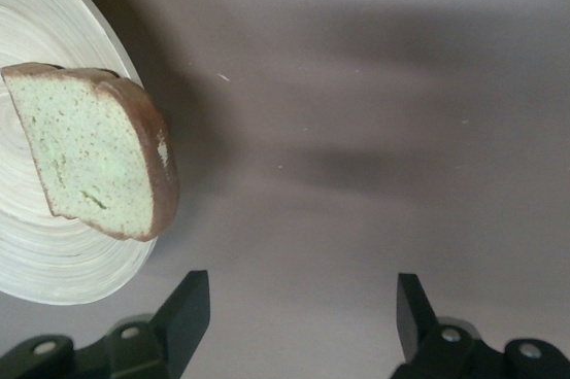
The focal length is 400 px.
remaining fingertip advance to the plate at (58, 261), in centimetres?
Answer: ~19.5 cm
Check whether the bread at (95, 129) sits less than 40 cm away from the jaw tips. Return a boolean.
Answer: true
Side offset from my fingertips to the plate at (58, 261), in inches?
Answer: left 9.4 in
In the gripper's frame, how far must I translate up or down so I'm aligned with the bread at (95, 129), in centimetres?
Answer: up 5.7 cm
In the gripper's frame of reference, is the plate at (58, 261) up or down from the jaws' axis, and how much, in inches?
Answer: down 2.8 in
